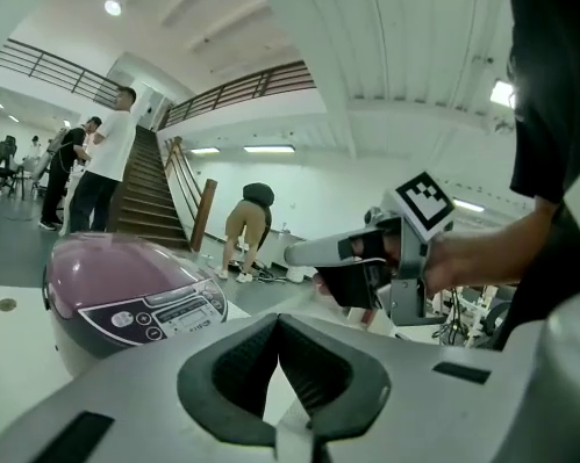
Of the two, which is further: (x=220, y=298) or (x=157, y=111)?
(x=157, y=111)

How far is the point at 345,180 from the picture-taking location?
304.4 cm

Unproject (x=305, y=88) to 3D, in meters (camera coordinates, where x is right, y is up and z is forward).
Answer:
(0.270, 2.176, 2.231)

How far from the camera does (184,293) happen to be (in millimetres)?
204

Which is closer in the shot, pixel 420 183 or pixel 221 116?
pixel 420 183

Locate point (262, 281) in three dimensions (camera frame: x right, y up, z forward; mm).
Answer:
(-393, -720, 2426)

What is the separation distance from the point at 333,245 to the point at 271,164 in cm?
389.9

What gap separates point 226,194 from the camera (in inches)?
164.71

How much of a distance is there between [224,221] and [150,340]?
4.267m

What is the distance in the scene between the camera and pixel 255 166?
391.2 cm

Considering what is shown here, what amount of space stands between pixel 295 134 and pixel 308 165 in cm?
66.0

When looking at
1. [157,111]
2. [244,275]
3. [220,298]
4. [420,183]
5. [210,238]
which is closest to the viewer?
[420,183]

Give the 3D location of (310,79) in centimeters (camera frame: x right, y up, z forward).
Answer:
(37.6, 239.1, 223.7)

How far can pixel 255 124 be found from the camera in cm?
260.2

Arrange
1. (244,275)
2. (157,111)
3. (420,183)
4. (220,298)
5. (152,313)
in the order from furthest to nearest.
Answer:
(157,111) → (244,275) → (220,298) → (420,183) → (152,313)

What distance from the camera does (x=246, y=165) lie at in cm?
402.2

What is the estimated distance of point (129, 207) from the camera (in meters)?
2.138

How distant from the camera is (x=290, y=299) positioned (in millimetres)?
2099

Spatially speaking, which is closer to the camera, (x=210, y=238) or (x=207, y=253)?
(x=207, y=253)

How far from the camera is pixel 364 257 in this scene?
0.589 ft

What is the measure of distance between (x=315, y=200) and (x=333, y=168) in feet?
2.241

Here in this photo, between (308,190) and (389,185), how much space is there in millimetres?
1455

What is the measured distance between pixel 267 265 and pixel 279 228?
812 millimetres
